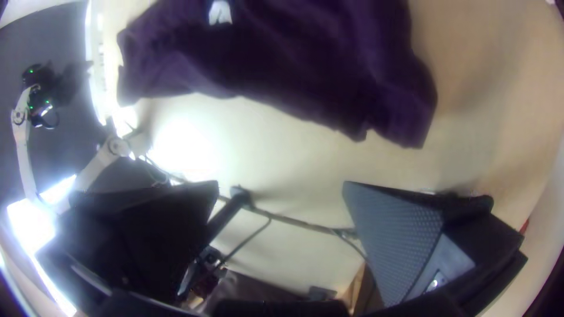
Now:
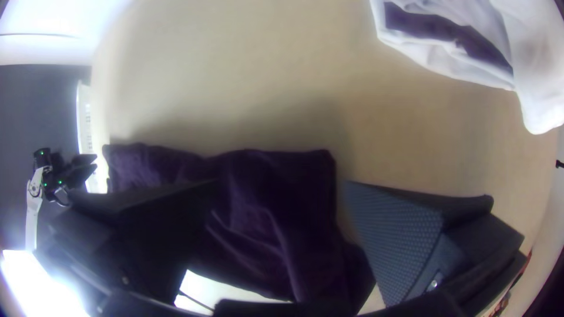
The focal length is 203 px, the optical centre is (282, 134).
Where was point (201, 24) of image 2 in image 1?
out of view
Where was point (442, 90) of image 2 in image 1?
out of view
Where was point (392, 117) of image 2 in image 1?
out of view
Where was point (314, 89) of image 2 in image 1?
out of view
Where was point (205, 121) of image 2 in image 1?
out of view
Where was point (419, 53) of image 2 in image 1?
out of view
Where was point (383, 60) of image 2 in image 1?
out of view
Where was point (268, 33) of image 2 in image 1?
out of view
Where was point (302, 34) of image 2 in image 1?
out of view
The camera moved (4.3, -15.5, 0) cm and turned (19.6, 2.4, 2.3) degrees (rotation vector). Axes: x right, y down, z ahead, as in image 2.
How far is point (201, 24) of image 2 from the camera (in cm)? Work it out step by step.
Same point in image 1: out of view, so can't triangulate
Depth by eye ≈ 24.8 cm
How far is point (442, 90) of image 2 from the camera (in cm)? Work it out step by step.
Same point in image 1: out of view, so can't triangulate
Depth by eye ≈ 15.1 cm
